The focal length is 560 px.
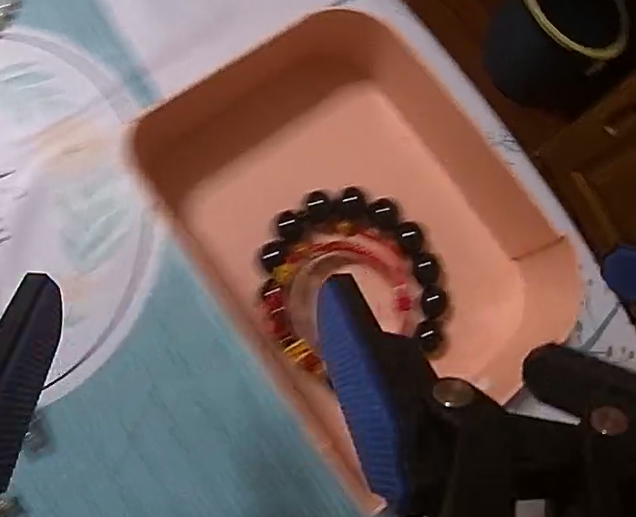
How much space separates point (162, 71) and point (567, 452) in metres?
0.247

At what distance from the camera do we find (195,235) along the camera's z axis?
0.247m

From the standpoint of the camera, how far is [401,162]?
272 millimetres

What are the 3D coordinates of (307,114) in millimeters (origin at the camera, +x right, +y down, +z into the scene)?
(-5, -70, 267)

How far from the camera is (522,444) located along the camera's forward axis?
0.278ft

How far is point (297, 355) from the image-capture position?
227 millimetres

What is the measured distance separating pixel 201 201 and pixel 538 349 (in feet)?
0.546

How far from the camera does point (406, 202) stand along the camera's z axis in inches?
10.61

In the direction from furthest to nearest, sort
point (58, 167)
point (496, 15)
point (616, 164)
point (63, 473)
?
1. point (496, 15)
2. point (616, 164)
3. point (58, 167)
4. point (63, 473)

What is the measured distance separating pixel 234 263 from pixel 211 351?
41 mm

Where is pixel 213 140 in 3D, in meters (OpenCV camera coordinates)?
(-0.048, -0.054, 0.250)

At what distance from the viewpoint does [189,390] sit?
239mm

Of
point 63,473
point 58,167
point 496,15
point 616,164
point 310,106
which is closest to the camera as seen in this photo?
point 63,473

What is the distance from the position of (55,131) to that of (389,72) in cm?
16.5

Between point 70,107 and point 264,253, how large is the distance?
0.120 metres

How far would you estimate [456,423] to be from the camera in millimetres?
83

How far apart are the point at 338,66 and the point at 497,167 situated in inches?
3.70

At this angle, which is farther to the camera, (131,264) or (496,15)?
(496,15)

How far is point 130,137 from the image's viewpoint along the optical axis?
0.203m

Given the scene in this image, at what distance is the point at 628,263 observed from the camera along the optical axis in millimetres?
157

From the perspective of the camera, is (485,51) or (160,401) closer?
(160,401)

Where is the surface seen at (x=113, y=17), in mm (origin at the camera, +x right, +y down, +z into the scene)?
(-105, -125, 258)
